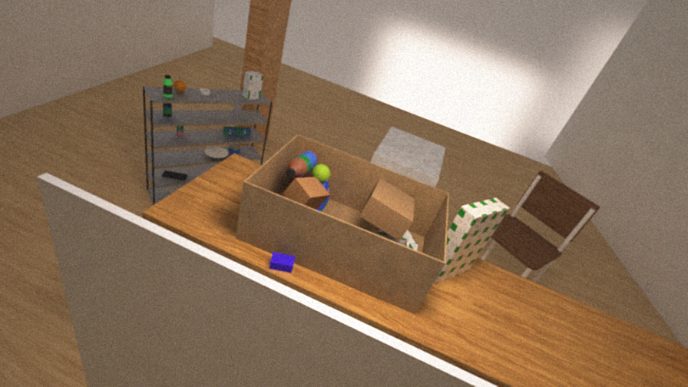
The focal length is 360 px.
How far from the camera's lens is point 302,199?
3.564 feet

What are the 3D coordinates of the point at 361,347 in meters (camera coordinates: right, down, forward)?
(0.033, 0.294, 0.677)

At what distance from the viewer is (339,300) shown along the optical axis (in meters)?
1.032

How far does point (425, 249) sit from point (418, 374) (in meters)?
0.660

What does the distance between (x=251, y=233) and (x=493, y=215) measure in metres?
0.752

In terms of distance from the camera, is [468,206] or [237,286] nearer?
[237,286]

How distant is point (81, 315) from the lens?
988 mm

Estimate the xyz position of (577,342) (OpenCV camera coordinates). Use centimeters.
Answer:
(76.1, 48.6, 115.6)

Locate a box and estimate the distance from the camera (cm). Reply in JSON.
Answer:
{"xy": [307, 192], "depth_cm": 107.9}

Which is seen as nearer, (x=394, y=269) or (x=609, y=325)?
(x=394, y=269)

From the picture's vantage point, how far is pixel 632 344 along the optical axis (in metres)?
1.221

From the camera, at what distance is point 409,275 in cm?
100.1

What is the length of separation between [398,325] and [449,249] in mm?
294

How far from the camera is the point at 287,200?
992mm

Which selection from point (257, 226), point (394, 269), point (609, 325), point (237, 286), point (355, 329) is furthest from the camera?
point (609, 325)

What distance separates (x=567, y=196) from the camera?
7.632ft

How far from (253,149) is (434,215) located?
1.762 meters

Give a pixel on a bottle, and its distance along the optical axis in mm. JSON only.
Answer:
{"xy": [302, 164], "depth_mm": 1195}

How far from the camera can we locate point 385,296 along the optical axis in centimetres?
106.6
